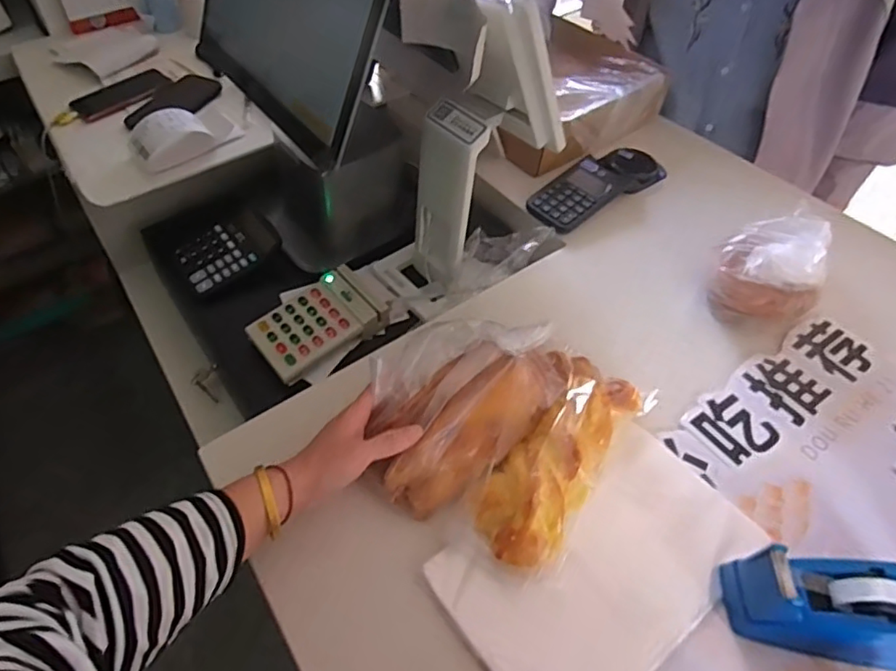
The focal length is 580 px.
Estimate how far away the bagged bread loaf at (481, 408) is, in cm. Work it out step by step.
Edge pixels: (382, 482), (568, 359)
Actual span ~ 20.2 cm
Span in the image = sqrt((568 - 382)**2 + (482 - 359)**2) = 223 px
Depth = focal length * actual span / span in the image = 580 * 20.2 / 223 = 52.5 cm
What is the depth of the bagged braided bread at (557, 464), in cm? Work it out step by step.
Edge pixels: (610, 377), (498, 560)
Actual span ~ 19.3 cm
Span in the image = sqrt((610 - 498)**2 + (560 - 377)**2) = 215 px
Depth = focal length * actual span / span in the image = 580 * 19.3 / 215 = 52.1 cm
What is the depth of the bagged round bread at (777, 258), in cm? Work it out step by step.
Edge pixels: (711, 276), (826, 276)
Actual span ~ 12.7 cm
Span in the image = 826 - 711 = 115 px
Depth = focal length * actual span / span in the image = 580 * 12.7 / 115 = 64.1 cm
